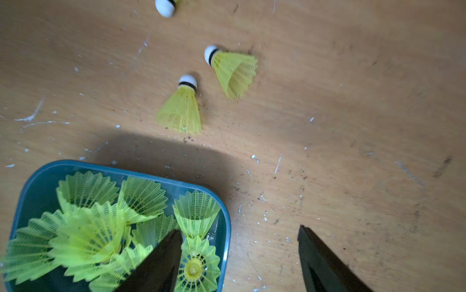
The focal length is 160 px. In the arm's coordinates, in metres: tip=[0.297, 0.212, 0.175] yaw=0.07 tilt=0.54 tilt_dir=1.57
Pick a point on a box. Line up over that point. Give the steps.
Box: pixel (75, 162)
Spot straight below the gripper: (230, 188)
Offset right in the picture ≈ -0.186 m
Offset up in the picture ≈ 0.037 m
Picture right, in the arm's axes = (cos(yaw), sin(yaw)) = (cos(0.07), sin(0.07)) = (0.998, 0.070)
Picture up, in the arm's axes = (-sin(yaw), cos(yaw)) = (-0.070, 0.998)
Move = offset right × picture right + offset up × picture up = -0.186 × (0.998, 0.070) + 0.037 × (-0.070, 0.998) = (-0.188, 0.024) m
Goal = tip + move = (0.297, 0.212) + (-0.188, 0.024) = (0.109, 0.236) m
Distance to move = √((-0.188)² + 0.024²) = 0.190 m
Lined up before moving (within 0.02 m)? 0.190 ≥ 0.02, so no
